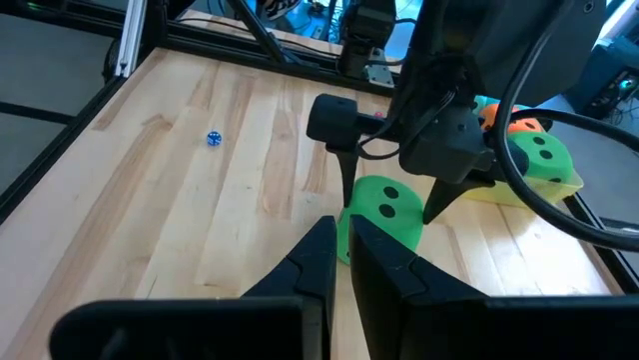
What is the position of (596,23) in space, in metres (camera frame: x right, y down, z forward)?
(0.139, -0.077, 0.161)

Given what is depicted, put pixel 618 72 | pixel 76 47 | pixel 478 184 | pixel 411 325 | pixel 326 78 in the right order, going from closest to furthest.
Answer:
pixel 411 325 < pixel 478 184 < pixel 326 78 < pixel 76 47 < pixel 618 72

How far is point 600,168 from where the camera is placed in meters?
2.428

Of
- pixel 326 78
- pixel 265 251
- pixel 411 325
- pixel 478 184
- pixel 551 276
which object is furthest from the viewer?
pixel 326 78

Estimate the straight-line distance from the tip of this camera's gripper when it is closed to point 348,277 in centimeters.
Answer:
25.8

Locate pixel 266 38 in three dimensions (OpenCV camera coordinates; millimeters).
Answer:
(-91, -241, 562)

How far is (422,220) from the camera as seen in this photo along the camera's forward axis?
0.328 m

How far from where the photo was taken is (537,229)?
1.542 ft

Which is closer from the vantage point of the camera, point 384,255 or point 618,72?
point 384,255

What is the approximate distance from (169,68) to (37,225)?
32.3 centimetres

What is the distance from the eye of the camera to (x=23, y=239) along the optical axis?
0.984 ft

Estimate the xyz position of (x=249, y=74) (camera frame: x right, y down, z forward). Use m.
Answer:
(-0.124, -0.185, 0.583)

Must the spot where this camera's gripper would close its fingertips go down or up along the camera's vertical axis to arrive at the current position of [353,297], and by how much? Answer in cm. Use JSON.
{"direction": "down", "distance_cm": 10.5}

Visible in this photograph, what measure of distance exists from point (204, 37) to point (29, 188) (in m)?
0.396

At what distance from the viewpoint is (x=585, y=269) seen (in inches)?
17.15

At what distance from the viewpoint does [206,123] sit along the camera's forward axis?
467mm

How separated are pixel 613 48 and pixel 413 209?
12.002 feet

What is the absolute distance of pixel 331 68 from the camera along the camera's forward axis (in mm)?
640

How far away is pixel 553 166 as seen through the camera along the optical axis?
17.15 inches

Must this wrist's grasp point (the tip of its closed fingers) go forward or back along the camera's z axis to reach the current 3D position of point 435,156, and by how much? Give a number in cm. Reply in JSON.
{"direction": "forward", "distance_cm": 11.0}

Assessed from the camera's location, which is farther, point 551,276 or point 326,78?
point 326,78

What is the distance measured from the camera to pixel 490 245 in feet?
1.408

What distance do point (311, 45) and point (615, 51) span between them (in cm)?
336.8

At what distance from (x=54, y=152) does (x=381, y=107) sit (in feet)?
1.620

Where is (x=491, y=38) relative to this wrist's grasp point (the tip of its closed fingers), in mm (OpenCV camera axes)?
(78, -89, 55)

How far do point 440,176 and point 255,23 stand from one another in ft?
1.480

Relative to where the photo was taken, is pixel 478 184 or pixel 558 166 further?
pixel 558 166
